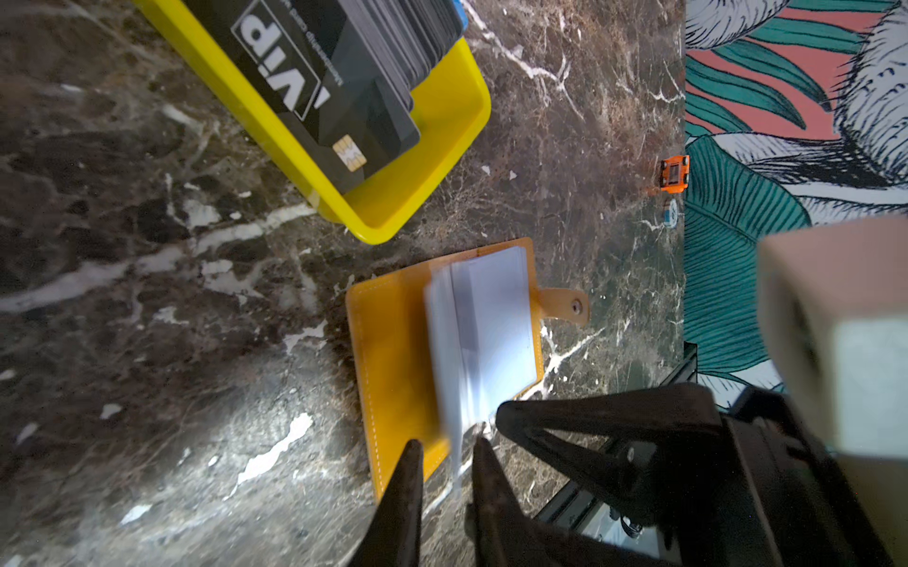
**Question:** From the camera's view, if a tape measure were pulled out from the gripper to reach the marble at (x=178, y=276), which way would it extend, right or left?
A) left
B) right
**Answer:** A

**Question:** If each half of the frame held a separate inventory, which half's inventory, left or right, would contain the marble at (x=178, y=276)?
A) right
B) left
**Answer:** B

